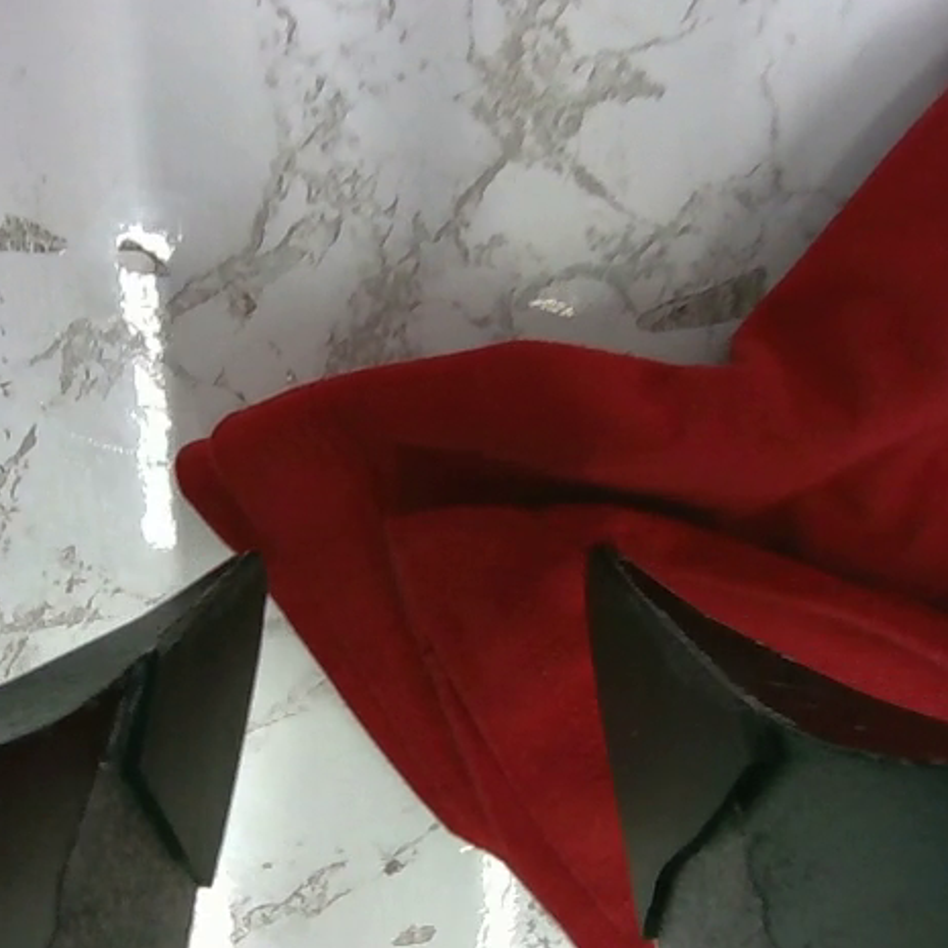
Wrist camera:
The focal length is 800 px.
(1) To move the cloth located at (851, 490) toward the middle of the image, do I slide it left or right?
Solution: Left
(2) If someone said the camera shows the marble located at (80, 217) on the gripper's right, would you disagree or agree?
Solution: Disagree
